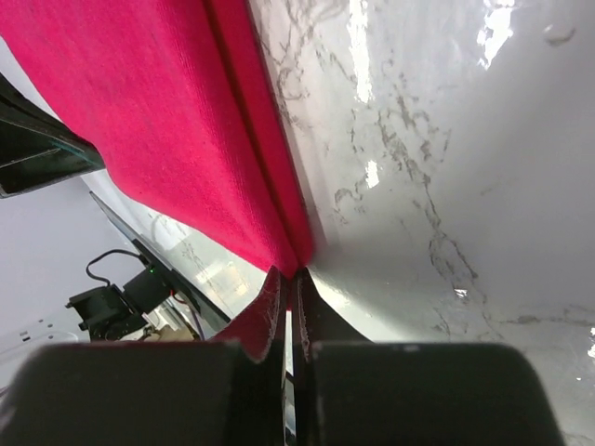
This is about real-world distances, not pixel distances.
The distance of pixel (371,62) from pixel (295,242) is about 7.3 cm.
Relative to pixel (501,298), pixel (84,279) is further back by 77.0 cm.
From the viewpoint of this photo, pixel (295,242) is 12.9 cm away.
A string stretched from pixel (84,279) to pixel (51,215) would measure 18.0 cm.
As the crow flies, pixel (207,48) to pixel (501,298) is 8.9 cm.
